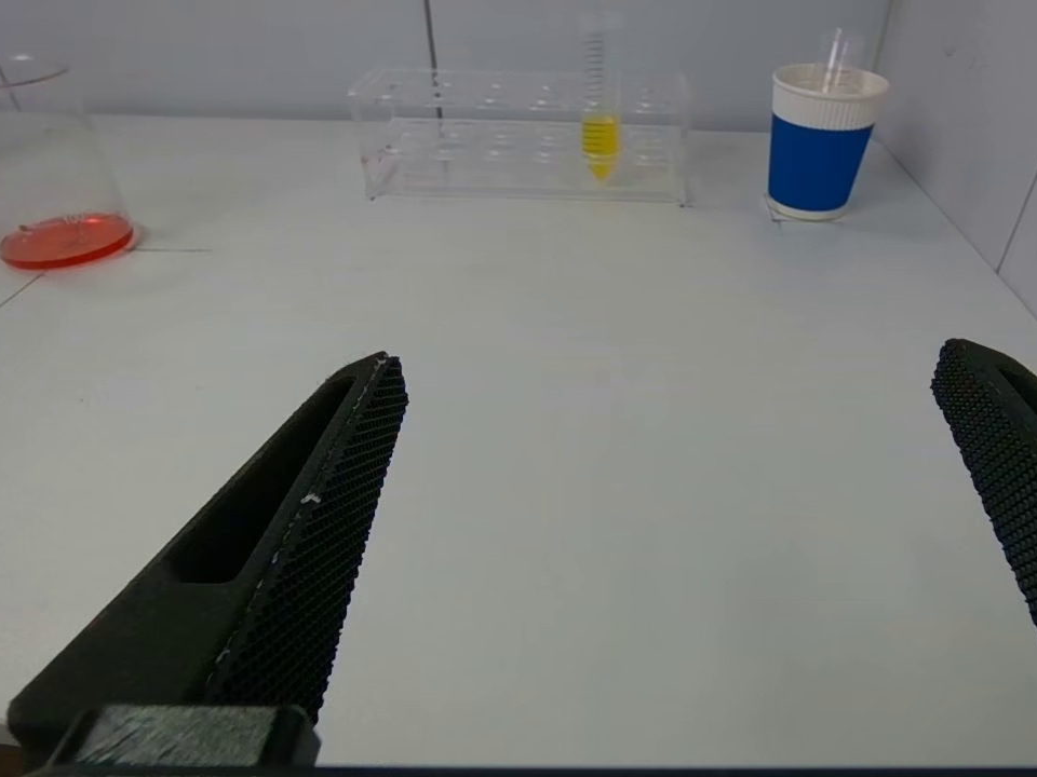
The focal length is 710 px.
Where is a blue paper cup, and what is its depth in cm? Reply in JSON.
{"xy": [823, 120], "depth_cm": 45.3}
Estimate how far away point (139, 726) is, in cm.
6.1
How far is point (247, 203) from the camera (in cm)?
50.5
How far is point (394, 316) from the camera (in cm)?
39.1
